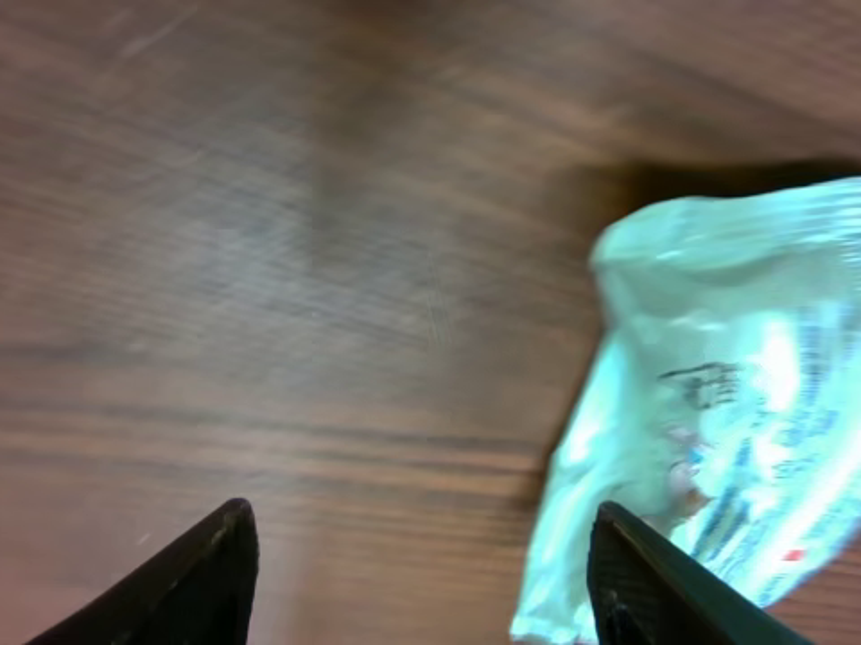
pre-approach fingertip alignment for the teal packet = 6.4 cm to the right; 2.6 cm up
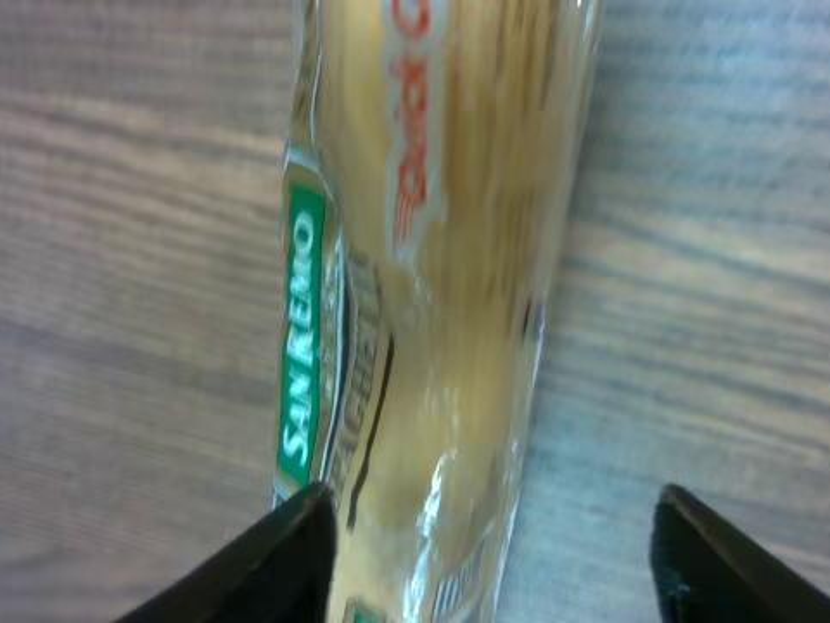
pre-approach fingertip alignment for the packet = 0.8 cm to the left; 6.4 cm up
